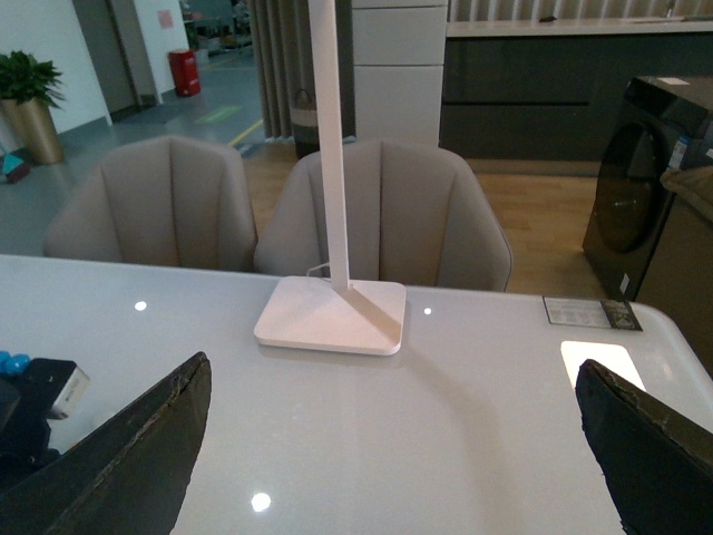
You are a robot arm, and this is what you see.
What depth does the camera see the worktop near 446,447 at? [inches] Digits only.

20

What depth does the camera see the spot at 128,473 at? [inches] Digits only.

3

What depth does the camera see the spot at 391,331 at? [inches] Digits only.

26

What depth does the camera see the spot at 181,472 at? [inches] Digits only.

3

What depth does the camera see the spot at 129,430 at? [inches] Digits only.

3

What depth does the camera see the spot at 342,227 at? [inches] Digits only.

26

